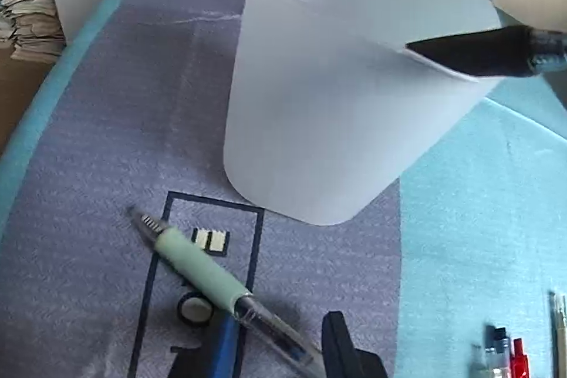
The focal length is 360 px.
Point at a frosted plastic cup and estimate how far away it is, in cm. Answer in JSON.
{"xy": [334, 110], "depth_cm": 8.1}
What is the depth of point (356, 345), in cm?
13.4
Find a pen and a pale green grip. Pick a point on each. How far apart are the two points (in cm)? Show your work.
Pen: pixel (510, 51), depth ≈ 5.4 cm
Pale green grip: pixel (220, 287), depth ≈ 12.6 cm
Gap across the image ≈ 8.7 cm
Depth gap = 12.6 − 5.4 = 7.2 cm
Distance = √(gap across the image² + depth gap²) = √(8.7² + 7.2²) = 11.3 cm
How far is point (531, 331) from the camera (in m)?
0.155
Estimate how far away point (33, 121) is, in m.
0.131
